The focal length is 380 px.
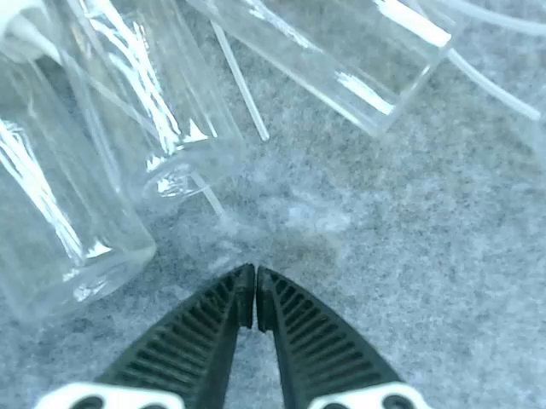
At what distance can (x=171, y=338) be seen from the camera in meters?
0.092

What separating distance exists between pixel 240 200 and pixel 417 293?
2.75 inches

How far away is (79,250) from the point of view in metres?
0.140

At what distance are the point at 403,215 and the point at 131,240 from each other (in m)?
0.098

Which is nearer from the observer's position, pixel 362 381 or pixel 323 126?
pixel 362 381

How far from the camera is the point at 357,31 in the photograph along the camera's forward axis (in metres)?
0.145

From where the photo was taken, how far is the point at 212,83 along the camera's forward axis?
0.146m

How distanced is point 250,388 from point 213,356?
1.99 inches

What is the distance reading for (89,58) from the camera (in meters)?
0.147

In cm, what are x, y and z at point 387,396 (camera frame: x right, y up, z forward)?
(2.0, -3.7, 7.6)

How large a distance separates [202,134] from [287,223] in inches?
1.82

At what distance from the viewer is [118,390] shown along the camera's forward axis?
7.4cm

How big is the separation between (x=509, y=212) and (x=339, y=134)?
0.065m

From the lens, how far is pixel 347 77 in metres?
0.143

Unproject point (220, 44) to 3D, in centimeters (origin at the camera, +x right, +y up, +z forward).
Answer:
(-2.4, 6.2, 14.8)

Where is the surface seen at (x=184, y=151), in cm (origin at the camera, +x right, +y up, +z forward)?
(-3.7, 2.0, 14.3)

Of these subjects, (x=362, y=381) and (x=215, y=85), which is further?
(x=215, y=85)

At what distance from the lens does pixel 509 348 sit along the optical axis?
128mm

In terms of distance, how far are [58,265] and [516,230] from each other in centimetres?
16.2

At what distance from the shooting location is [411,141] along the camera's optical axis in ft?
0.456
